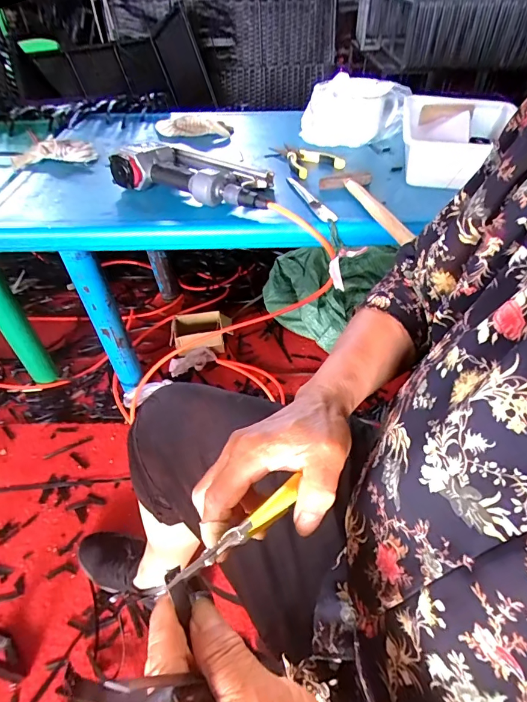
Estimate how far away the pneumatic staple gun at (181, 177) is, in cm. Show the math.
Edges: (109, 160), (273, 193)
True size ≈ 28.5 cm
Size in the image = √((273 − 109)² + (193 − 160)²) = 167 px
Focal length ≈ 400 px
Depth = focal length × true size / size in the image = 400 × 28.5 / 167 = 68.3 cm
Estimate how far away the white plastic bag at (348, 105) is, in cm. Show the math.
Edges: (303, 111), (403, 110)
True size ≈ 20.4 cm
Size in the image = √((403 − 303)² + (111 − 110)²) = 100 px
Depth = focal length × true size / size in the image = 400 × 20.4 / 100 = 81.6 cm
